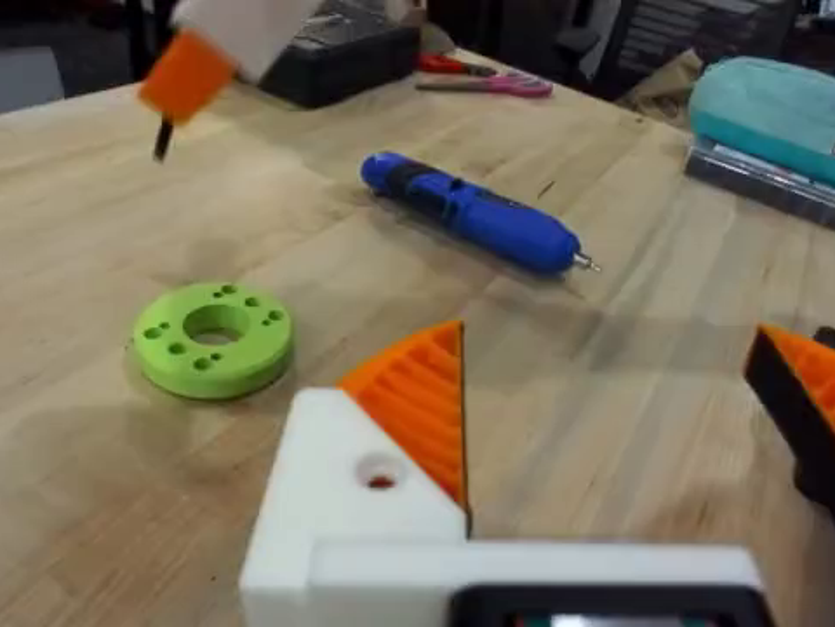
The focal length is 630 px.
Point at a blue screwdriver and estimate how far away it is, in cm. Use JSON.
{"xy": [493, 220], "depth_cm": 50.9}
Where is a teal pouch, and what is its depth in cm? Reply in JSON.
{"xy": [771, 107], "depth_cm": 71.8}
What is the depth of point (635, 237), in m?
0.607
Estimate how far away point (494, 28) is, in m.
1.569
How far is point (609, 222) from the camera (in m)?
0.623
